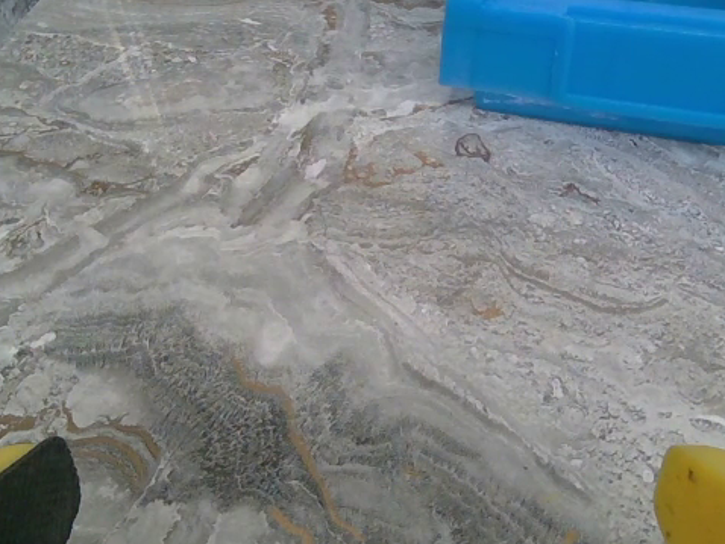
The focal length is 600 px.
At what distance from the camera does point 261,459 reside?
160 mm

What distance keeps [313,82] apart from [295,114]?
23 mm

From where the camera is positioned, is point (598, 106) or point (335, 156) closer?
point (598, 106)

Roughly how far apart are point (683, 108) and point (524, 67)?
0.054 metres

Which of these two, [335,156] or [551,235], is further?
[335,156]

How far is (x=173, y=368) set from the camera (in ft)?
0.581

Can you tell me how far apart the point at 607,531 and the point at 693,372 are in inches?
2.16

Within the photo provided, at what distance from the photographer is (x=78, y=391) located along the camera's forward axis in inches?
6.81

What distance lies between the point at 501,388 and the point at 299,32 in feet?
0.653

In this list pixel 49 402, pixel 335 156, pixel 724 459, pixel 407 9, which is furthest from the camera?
pixel 407 9

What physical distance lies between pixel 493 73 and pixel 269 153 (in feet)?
0.293

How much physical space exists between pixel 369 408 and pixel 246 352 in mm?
41

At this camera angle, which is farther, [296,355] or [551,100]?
[551,100]

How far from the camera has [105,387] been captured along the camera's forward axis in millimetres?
174

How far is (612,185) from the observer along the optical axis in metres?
0.216

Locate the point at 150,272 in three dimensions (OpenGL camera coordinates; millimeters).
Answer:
(-71, 0, -199)

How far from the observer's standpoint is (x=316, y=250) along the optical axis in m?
0.202

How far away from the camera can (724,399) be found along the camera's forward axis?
16.6 centimetres

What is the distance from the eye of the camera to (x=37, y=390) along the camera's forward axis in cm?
17.4

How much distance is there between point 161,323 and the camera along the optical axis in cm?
18.6

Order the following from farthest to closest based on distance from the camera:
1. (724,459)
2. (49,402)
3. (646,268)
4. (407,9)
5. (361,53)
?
(407,9) > (361,53) > (646,268) > (49,402) > (724,459)

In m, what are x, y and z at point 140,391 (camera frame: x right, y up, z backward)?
(-0.065, -0.035, -0.173)

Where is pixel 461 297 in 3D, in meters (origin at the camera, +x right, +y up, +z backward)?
(0.031, -0.008, -0.189)
